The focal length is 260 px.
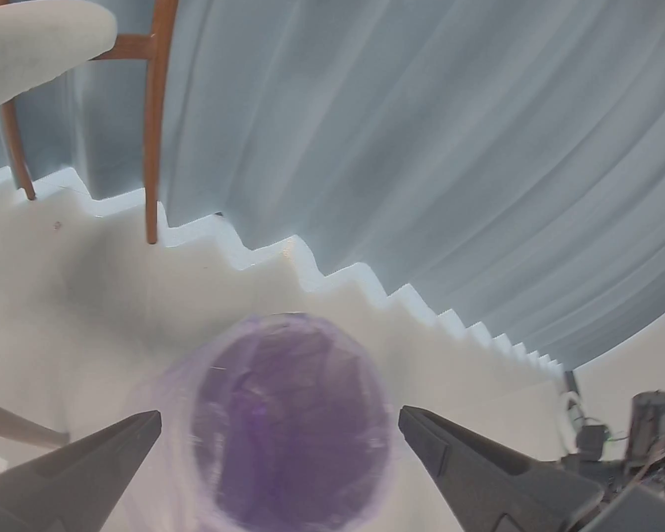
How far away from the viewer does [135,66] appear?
0.288 metres

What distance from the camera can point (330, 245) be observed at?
0.624m

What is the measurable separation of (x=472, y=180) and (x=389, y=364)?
1.593 feet

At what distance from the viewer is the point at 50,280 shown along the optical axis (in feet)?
0.971

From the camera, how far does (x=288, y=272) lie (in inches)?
24.84

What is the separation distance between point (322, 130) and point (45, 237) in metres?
0.601

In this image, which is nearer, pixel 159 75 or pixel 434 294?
pixel 159 75

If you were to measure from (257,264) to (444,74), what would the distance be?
54.5cm

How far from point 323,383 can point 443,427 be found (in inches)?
11.35

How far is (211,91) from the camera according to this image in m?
0.332

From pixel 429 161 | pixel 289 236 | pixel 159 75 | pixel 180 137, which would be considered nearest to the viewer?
pixel 159 75

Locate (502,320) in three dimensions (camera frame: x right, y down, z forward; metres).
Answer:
(0.627, 0.183, 0.871)

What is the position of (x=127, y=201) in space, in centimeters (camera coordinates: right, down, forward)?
(-47.8, -16.8, 48.7)

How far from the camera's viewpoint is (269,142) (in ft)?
1.443

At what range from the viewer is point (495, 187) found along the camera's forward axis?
538 millimetres

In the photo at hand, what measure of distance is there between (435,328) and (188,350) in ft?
2.500

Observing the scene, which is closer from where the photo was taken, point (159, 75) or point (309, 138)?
point (159, 75)

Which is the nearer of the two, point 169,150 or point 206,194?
point 169,150

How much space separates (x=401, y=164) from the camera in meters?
0.507

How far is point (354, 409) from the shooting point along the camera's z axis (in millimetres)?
315

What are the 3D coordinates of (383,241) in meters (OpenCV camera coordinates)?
(0.125, -0.061, 0.645)

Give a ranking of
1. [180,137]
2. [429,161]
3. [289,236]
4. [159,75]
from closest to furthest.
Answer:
[159,75] → [180,137] → [429,161] → [289,236]

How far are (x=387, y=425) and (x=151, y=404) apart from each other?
0.355 meters
